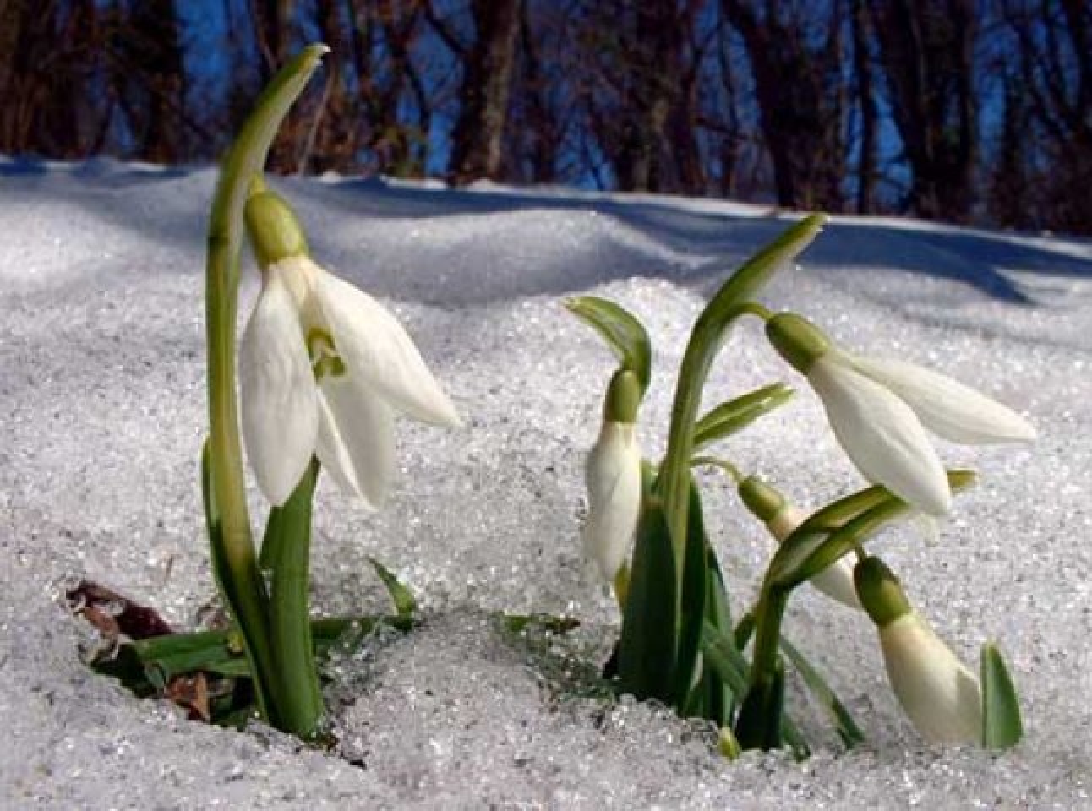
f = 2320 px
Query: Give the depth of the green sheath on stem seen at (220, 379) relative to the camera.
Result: approximately 289 millimetres
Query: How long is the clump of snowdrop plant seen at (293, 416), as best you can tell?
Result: approximately 82 millimetres
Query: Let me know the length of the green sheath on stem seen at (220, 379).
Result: approximately 82 millimetres
